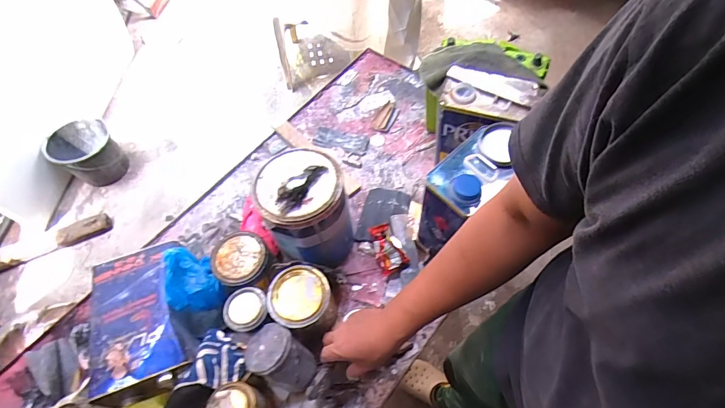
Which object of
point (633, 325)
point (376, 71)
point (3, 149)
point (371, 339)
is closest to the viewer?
point (633, 325)

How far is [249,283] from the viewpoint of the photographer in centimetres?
67.8

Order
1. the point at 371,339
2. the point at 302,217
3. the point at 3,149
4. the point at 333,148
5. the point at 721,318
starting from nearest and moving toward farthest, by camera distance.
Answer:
the point at 721,318 → the point at 371,339 → the point at 302,217 → the point at 333,148 → the point at 3,149

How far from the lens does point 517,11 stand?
2.34 meters

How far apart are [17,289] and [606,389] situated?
208.3 centimetres

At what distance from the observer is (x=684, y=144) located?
20.7 cm

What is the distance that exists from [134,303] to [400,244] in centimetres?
51.0

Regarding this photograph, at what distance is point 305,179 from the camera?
673 mm

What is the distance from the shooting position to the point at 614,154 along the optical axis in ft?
0.78

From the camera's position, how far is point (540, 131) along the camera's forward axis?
0.34m

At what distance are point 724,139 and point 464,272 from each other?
0.31 metres

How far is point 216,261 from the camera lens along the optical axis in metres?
0.70

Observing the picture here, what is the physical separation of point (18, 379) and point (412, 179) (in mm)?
899

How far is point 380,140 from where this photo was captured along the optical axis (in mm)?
986

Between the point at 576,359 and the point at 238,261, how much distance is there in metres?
0.55

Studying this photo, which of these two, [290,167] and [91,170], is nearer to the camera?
[290,167]

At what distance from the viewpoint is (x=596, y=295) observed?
0.27 metres

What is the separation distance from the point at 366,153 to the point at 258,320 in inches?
19.57

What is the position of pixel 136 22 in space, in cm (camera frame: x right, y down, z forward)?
(-135.6, -109.1, 227.1)

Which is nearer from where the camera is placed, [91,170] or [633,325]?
[633,325]

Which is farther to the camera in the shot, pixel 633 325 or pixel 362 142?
pixel 362 142

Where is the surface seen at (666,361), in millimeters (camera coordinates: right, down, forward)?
(186, 96, 232)

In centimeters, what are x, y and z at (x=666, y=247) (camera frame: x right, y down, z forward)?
(17.7, 2.5, 22.0)
